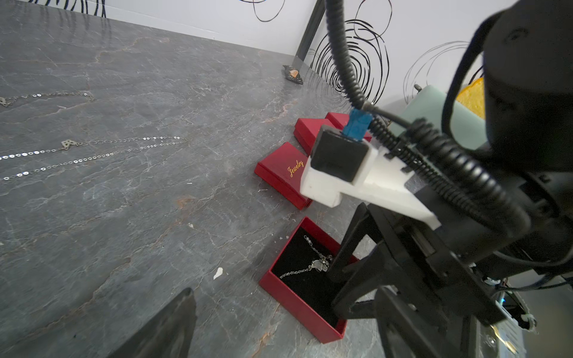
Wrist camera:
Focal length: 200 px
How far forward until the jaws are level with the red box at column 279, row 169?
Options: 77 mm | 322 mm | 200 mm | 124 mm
200 mm

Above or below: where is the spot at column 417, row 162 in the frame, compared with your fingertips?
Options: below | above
above

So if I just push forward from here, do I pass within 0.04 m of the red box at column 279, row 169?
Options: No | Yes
Yes

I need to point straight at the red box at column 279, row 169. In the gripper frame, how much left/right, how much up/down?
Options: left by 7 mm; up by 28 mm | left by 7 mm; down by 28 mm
left by 7 mm; down by 28 mm

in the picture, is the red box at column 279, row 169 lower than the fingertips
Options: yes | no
no

